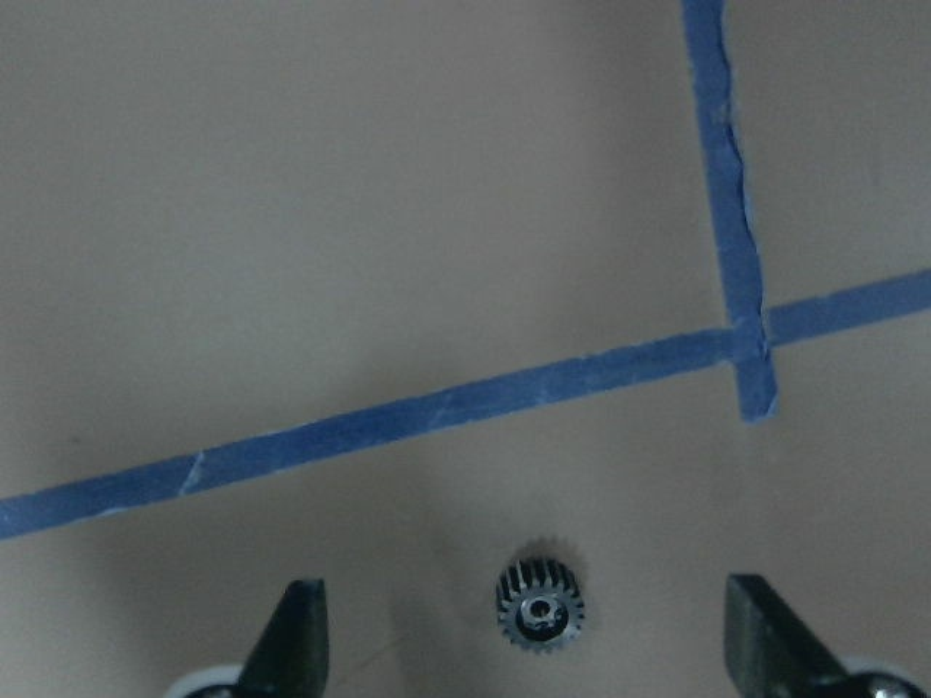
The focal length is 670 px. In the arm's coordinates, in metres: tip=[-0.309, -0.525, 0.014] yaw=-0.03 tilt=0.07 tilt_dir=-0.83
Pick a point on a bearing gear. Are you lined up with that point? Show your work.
Bearing gear: at (541, 610)
Spot straight below the gripper: (515, 567)
Error right in the picture ≈ 0.007 m
Error up in the picture ≈ -0.011 m
Picture right, in the arm's axes = (cos(yaw), sin(yaw)) = (cos(-0.03), sin(-0.03)) = (1.000, -0.030)
Picture up, in the arm's axes = (-sin(yaw), cos(yaw)) = (0.030, 1.000)
Move = error right × picture right + error up × picture up = 0.007 × (1.000, -0.030) + (-0.011) × (0.030, 1.000) = (0.007, -0.011) m
Goal = tip + move = (-0.309, -0.525) + (0.007, -0.011) = (-0.302, -0.536) m
Length of the move = √(0.007² + (-0.011)²) = 0.013 m
Lined up (within 0.02 m)? 0.013 < 0.02, so yes
